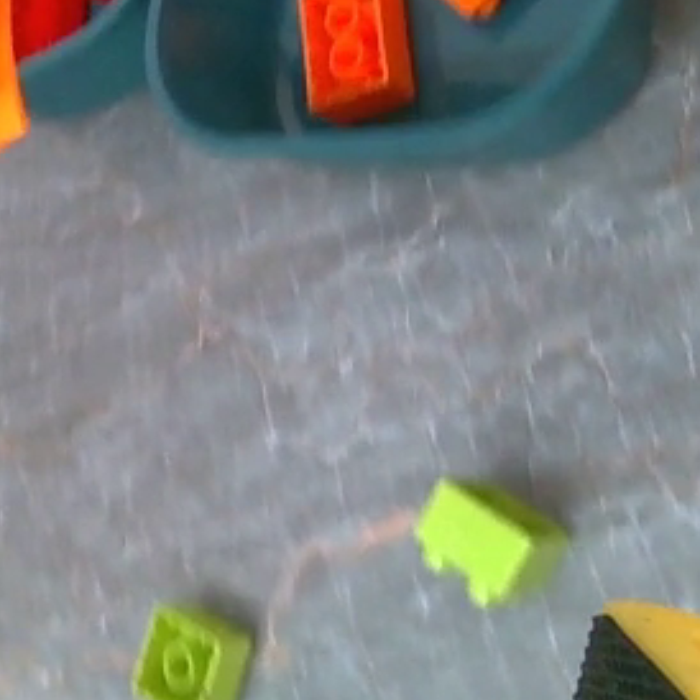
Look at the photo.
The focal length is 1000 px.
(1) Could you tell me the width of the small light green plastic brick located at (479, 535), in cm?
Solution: approximately 3.9 cm
